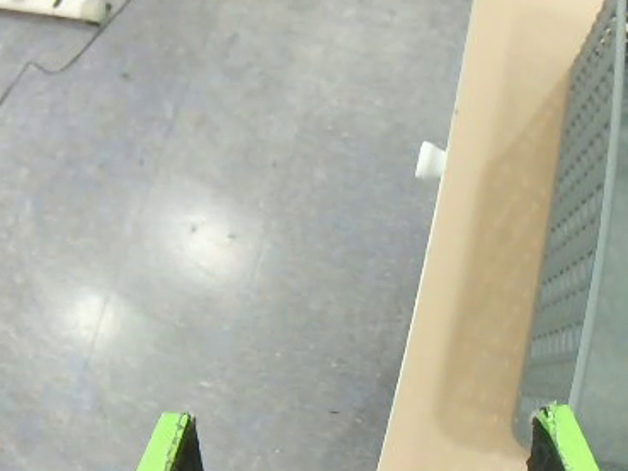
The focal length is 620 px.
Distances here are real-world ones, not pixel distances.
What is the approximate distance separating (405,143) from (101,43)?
2.613ft

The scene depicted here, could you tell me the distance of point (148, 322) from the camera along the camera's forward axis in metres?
1.263

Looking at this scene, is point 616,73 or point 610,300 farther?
point 610,300

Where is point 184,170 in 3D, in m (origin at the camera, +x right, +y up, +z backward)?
(-0.285, 0.141, -1.334)

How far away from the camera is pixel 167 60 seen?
1404mm

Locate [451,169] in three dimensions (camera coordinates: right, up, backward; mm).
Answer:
(90, 43, -396)

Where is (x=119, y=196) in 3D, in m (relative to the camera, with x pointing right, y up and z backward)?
(-0.434, 0.086, -1.334)

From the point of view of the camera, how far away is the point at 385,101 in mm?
1331

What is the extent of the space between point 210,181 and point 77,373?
0.510 m

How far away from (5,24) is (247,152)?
0.822 m

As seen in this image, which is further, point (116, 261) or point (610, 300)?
point (116, 261)

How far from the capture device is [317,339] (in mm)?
1225

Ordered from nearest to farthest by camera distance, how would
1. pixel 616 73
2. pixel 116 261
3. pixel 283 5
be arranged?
pixel 616 73 → pixel 116 261 → pixel 283 5

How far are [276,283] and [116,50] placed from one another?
709 millimetres

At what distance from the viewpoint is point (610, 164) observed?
0.264 metres

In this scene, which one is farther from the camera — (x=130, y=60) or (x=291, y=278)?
(x=130, y=60)

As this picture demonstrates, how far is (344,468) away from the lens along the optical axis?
1.162 metres

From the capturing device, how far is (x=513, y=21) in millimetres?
417

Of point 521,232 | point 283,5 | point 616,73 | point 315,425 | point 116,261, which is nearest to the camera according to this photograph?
point 616,73

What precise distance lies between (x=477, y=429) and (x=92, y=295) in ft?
3.593

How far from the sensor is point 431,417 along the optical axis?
36.3 cm

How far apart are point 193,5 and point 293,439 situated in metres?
1.036

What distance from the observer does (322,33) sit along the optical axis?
4.548 ft
